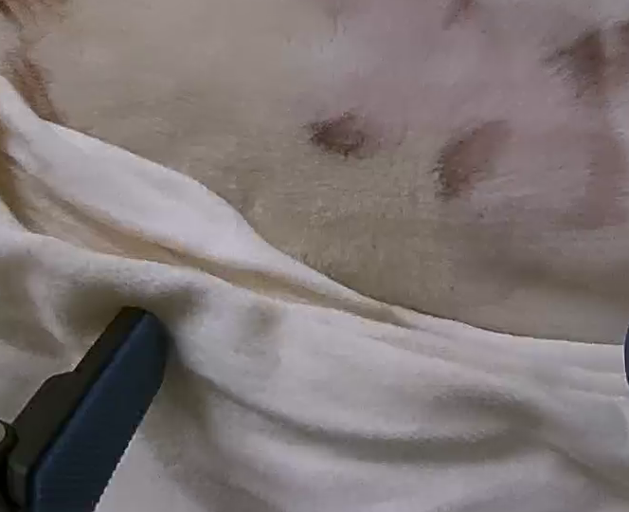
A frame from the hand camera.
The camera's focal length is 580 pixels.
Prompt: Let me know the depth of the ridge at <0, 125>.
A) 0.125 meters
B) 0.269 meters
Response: A

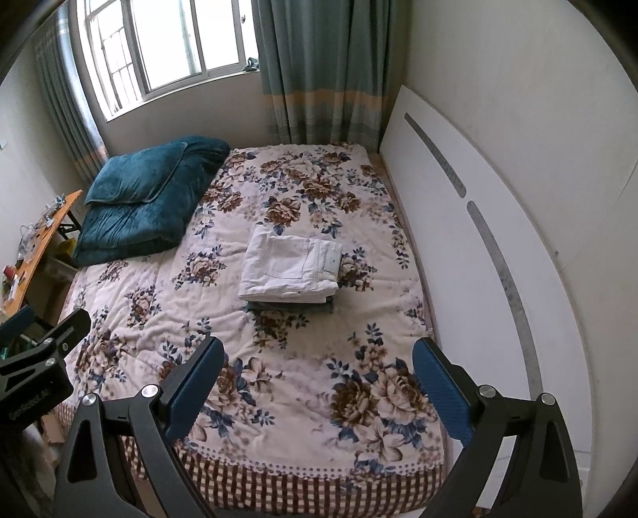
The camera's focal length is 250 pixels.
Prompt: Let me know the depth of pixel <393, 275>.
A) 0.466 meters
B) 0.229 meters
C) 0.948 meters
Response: C

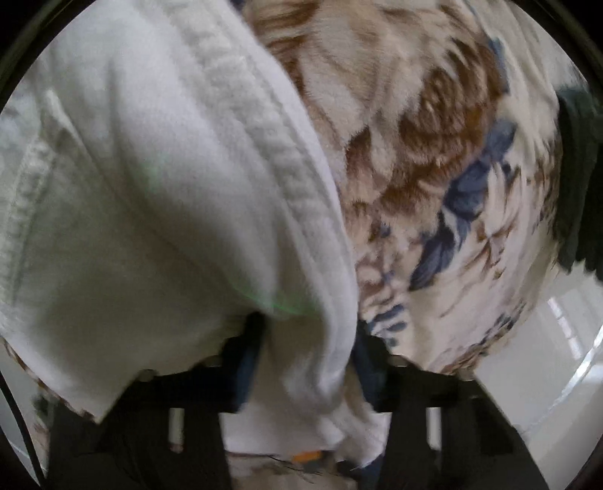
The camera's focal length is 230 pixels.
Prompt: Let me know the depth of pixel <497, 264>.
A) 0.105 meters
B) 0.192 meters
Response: B

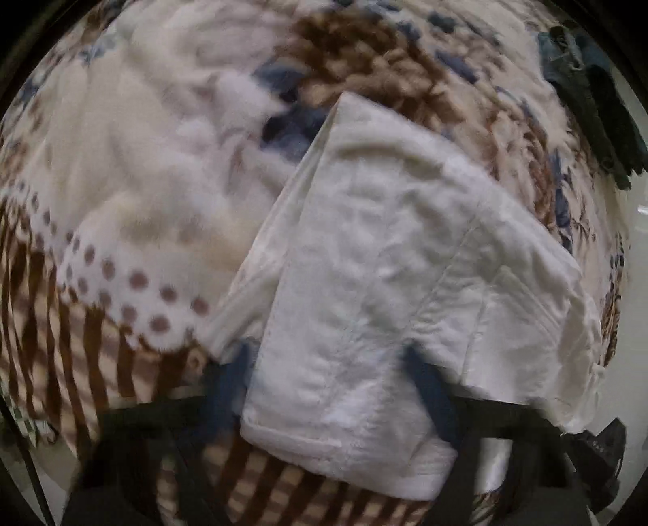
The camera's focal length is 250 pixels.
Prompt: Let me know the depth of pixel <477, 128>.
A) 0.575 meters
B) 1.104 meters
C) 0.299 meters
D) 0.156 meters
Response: D

